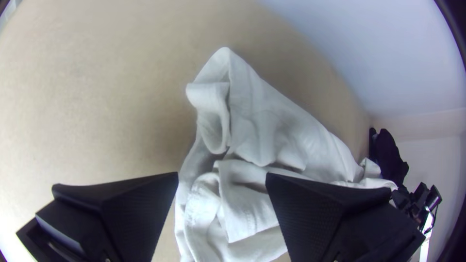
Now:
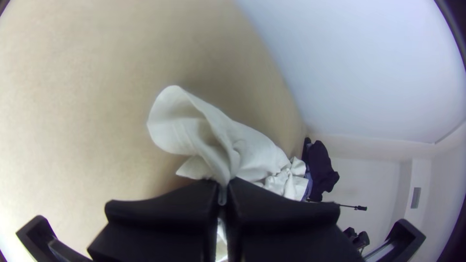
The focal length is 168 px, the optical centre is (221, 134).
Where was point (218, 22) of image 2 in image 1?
[226, 16]
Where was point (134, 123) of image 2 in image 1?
[135, 164]
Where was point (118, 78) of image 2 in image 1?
[107, 118]
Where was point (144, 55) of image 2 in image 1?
[132, 82]
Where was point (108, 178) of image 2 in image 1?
hidden
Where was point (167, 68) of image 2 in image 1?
[166, 89]
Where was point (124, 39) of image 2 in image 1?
[105, 72]
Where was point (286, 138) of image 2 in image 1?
[349, 135]
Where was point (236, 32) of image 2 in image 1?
[255, 22]
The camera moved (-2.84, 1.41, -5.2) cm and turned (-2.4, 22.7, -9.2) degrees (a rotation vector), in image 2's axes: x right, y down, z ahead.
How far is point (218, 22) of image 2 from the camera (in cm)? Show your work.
In image 1: (226, 16)
Lens distortion: too large to triangulate
Depth ≈ 20.1 cm
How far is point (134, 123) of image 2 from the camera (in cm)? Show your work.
In image 1: (135, 164)
Lens distortion: too large to triangulate
Depth ≈ 13.0 cm
